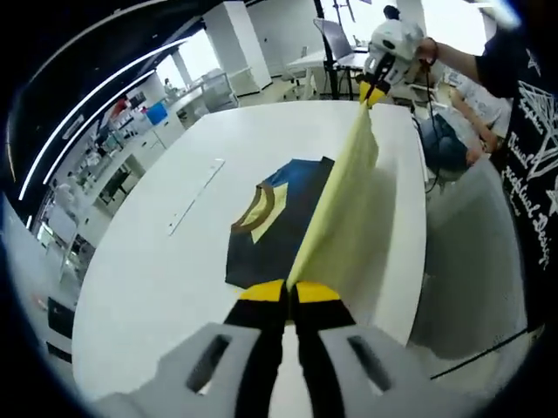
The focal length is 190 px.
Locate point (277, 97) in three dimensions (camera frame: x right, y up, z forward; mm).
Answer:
(-177, 2022, 3033)

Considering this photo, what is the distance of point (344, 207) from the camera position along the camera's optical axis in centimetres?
16.2

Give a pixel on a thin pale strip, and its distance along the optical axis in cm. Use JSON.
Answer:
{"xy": [195, 195], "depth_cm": 51.4}

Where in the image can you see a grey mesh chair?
[475, 261]

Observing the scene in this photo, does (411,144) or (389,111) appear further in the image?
(389,111)

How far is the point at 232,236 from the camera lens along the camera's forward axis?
0.379 m

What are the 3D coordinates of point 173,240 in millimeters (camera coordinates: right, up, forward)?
(-308, -94, 424)

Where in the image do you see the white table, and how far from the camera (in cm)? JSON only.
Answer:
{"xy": [157, 287], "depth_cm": 34.3}

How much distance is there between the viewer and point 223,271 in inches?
13.24

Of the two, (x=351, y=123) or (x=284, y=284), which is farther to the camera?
(x=351, y=123)

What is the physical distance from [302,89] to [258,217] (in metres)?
3.285

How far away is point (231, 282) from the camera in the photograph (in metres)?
0.313

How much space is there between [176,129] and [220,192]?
2.262 meters

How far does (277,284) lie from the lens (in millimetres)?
110

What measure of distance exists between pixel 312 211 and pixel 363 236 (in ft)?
0.369

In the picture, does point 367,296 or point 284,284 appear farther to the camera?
point 367,296

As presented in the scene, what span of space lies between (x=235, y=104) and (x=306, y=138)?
222.5 centimetres

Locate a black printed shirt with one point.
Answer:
(536,131)

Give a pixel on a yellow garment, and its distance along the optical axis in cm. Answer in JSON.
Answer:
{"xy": [342, 209], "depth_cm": 15.9}

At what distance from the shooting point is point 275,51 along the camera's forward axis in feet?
11.814

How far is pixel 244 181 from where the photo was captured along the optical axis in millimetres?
487

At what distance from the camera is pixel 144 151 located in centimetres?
170.6
